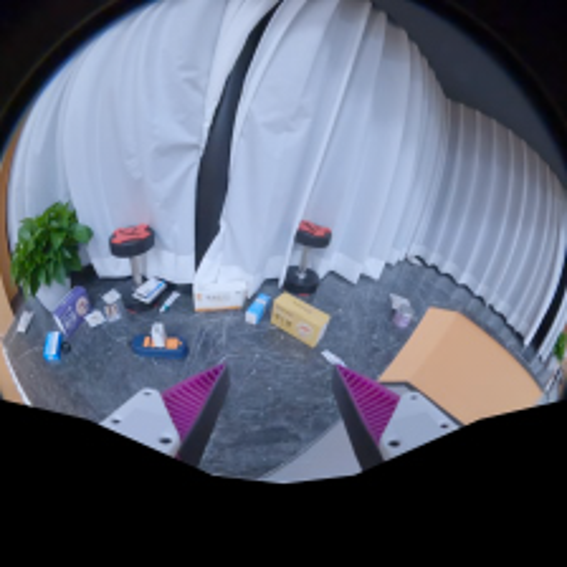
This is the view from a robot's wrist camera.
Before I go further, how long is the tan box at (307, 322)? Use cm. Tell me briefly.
Measured end to end, the tan box at (307, 322) is approximately 16.7 cm.
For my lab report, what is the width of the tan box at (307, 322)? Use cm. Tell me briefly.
The real-world width of the tan box at (307, 322) is close to 10.6 cm.
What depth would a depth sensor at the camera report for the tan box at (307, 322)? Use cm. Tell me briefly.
The distance between the lens and the tan box at (307, 322) is 65.2 cm.
